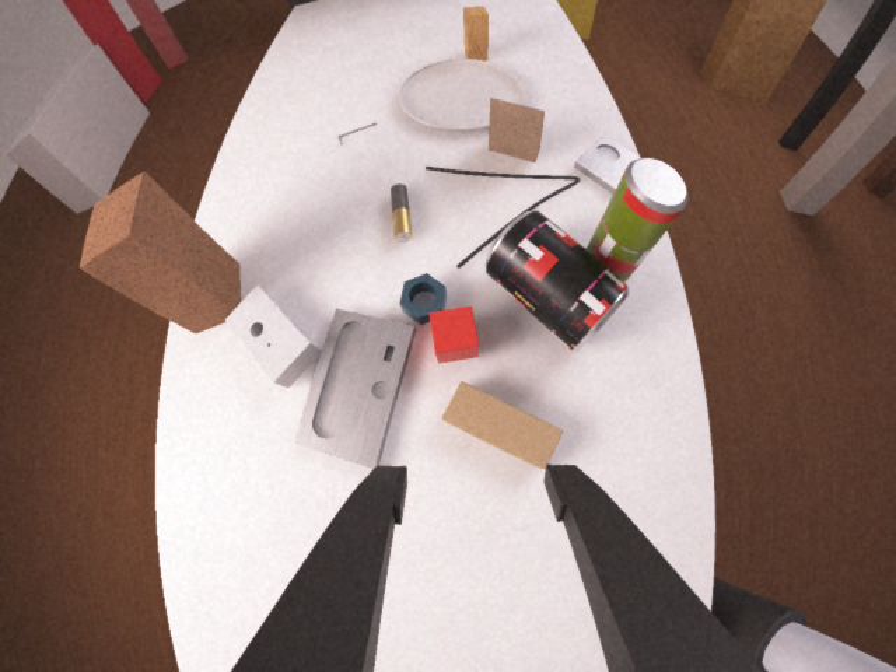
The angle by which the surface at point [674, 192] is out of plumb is 90°.
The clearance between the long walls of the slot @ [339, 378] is 27 millimeters.
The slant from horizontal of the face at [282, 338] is 0°.
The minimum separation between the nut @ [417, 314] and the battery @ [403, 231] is 51 millimeters.
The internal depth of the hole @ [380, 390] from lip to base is 4 millimeters.
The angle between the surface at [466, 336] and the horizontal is 0°.
